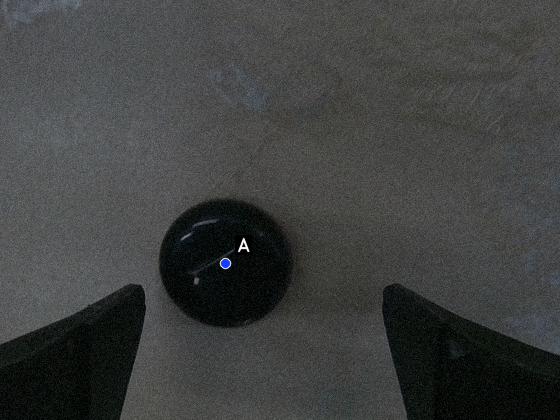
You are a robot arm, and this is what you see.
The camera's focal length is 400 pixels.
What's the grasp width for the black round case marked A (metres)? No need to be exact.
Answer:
0.05 meters
